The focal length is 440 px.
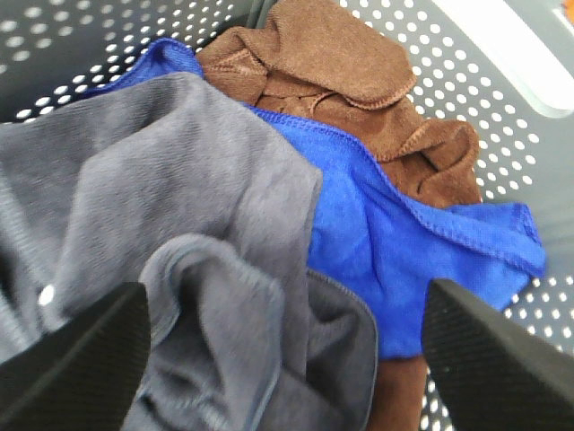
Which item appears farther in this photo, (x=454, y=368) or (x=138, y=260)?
(x=138, y=260)

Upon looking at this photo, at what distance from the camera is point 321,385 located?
8.61 inches

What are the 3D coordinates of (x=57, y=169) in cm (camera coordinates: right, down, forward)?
(-9.9, -1.2, 19.4)

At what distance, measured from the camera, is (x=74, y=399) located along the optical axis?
0.081 m

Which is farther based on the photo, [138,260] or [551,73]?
[551,73]

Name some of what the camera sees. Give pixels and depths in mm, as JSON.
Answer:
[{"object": "brown cloth", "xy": [341, 81], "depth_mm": 273}, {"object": "perforated grey basket", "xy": [502, 135], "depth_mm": 266}, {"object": "charcoal-grey towel", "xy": [180, 198], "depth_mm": 212}, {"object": "blue cloth", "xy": [386, 243], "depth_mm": 272}]

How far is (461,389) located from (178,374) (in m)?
0.147

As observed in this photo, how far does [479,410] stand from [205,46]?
25.2 cm

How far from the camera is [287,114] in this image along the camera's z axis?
10.51 inches

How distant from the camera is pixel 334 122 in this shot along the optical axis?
28.7cm

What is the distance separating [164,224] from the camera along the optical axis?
208mm

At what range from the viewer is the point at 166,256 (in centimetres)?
18.1

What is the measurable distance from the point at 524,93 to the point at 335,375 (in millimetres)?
180

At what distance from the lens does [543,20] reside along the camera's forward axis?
0.702ft

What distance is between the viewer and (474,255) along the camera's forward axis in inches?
9.53

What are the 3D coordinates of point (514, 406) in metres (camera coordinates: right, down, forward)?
(0.041, 0.038, 0.080)

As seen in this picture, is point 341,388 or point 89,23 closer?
point 89,23
